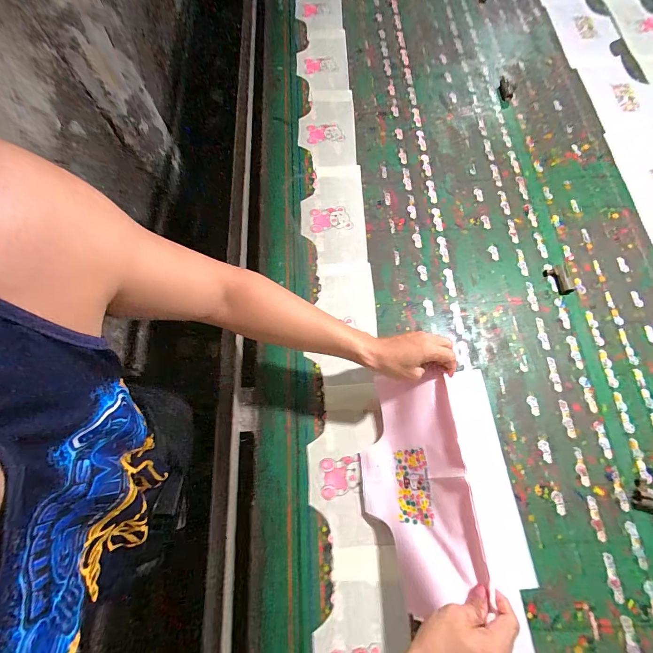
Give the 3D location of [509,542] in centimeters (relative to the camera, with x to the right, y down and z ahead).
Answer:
(27.6, 32.6, 50.9)

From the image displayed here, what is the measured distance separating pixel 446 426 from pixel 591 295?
0.42 meters

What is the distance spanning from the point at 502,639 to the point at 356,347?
345 millimetres

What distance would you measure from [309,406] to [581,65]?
3.569 ft

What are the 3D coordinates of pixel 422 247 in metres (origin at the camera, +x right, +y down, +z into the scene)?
(0.198, -0.162, 0.695)

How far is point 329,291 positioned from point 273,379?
198 mm

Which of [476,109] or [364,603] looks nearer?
[364,603]

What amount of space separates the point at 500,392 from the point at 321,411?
31.5 centimetres

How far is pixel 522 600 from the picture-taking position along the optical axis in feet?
1.58

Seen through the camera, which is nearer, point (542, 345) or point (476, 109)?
point (542, 345)

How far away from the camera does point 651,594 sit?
48.3 cm

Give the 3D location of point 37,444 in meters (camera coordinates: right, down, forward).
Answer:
(-0.192, 0.078, 0.224)

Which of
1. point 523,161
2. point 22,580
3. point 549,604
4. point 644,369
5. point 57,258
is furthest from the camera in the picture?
point 523,161

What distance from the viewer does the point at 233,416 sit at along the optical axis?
592mm

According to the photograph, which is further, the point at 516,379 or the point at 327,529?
the point at 516,379

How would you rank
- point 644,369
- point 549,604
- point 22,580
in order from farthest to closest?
1. point 644,369
2. point 549,604
3. point 22,580

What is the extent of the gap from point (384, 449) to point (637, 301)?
0.57 m

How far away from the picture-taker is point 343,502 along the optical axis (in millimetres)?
530

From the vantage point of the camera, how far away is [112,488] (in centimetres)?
32.0

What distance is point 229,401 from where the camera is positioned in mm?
604

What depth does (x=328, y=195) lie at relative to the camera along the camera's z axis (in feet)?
2.42

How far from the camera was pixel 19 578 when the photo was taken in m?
0.24

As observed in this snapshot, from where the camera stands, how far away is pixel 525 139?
798 millimetres
